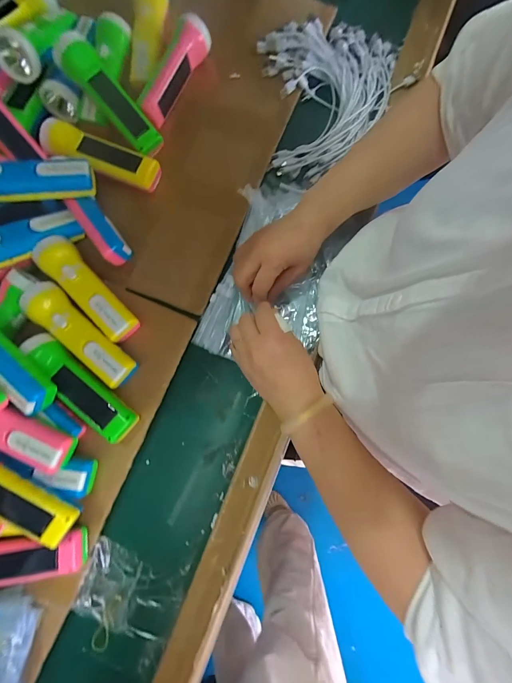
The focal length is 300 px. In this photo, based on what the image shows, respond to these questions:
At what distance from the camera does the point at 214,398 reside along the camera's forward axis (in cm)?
41.4

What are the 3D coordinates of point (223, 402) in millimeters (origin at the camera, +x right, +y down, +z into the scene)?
(-45, 84, 414)

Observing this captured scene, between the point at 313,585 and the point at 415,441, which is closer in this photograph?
the point at 415,441

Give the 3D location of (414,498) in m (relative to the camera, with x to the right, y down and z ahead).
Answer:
(0.145, 0.144, 0.273)

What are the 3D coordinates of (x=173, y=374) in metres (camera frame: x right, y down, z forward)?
(-0.112, 0.045, 0.403)

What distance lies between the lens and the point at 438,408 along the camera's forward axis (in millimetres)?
201

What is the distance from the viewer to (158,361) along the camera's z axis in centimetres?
41.2

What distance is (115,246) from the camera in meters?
0.40

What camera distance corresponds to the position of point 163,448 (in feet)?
1.31

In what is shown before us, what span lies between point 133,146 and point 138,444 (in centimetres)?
42.4

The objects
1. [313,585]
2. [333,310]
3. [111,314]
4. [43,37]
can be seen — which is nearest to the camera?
[333,310]

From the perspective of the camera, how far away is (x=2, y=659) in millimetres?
319

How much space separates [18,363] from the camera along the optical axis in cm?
33.0

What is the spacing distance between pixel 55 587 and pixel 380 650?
1242mm

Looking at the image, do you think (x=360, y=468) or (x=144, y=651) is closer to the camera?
(x=360, y=468)

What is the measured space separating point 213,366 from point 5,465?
253mm

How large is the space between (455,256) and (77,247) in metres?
0.47

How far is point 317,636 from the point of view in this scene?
59.7 centimetres

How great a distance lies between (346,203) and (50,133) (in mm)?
416

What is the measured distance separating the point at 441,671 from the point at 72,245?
0.58 m

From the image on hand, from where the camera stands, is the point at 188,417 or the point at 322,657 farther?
the point at 322,657

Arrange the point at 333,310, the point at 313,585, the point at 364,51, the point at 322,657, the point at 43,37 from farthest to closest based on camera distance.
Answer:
1. the point at 313,585
2. the point at 322,657
3. the point at 364,51
4. the point at 43,37
5. the point at 333,310

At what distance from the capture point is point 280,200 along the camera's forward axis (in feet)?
1.46
